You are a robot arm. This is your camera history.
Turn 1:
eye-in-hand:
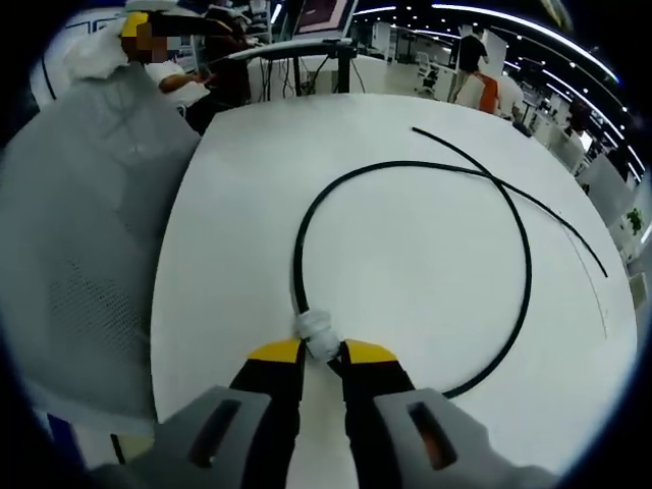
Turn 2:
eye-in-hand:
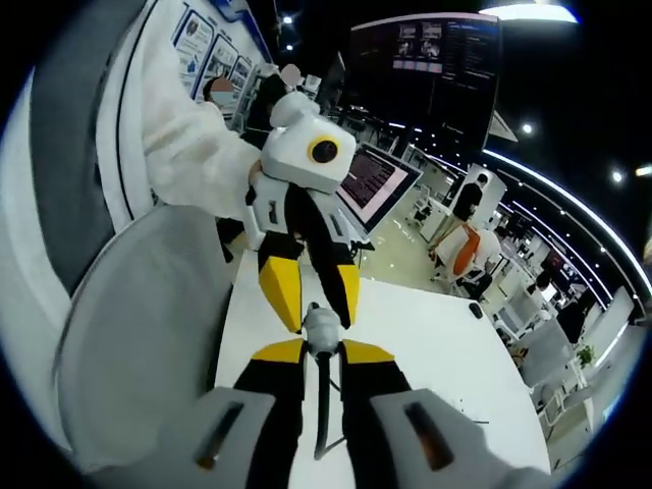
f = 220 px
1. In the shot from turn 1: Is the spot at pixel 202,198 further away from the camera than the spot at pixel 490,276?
yes
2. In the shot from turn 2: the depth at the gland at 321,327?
12.2 cm
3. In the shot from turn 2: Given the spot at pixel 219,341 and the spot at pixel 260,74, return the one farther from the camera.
the spot at pixel 260,74
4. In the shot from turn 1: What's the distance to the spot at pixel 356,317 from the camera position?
13.6 cm
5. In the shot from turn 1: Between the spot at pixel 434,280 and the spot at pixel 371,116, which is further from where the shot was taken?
the spot at pixel 371,116
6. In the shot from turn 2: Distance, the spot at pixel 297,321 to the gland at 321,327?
1.6 cm
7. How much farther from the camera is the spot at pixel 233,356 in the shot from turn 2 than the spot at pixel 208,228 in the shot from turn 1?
14.6 cm
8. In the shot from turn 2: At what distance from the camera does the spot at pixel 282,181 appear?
19.3 cm
